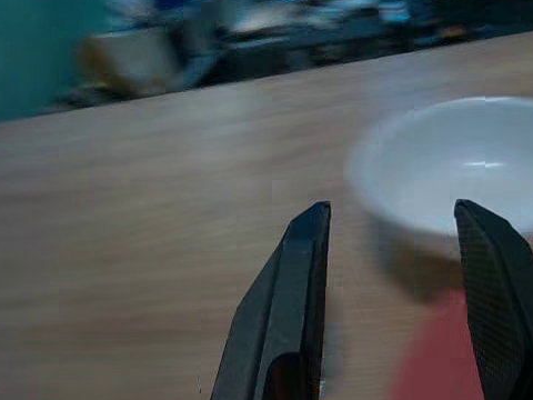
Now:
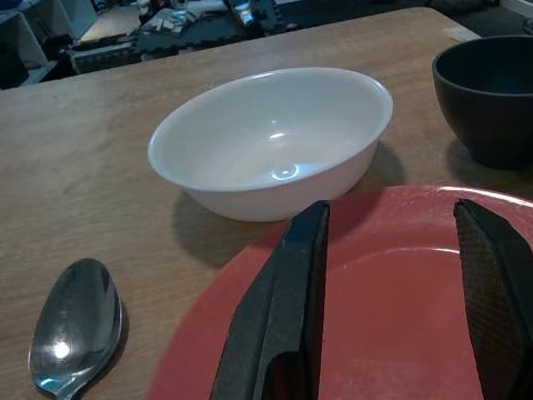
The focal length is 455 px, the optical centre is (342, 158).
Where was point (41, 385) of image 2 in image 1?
hidden
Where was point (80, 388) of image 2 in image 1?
out of view
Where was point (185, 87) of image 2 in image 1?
[363, 99]
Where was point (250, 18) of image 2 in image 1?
[406, 17]
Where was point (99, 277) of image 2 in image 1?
hidden
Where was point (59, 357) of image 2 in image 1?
hidden
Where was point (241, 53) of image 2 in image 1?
[415, 66]
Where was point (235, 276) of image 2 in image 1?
[443, 321]
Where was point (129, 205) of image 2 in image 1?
hidden
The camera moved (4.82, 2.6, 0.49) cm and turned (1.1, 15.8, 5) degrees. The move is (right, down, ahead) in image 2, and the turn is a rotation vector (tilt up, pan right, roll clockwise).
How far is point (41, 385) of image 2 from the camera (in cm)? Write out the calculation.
Same point in image 1: hidden, so can't triangulate
Depth by eye ≈ 20.2 cm
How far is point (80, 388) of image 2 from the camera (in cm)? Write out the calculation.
Same point in image 1: out of view, so can't triangulate
Depth by eye ≈ 20.2 cm
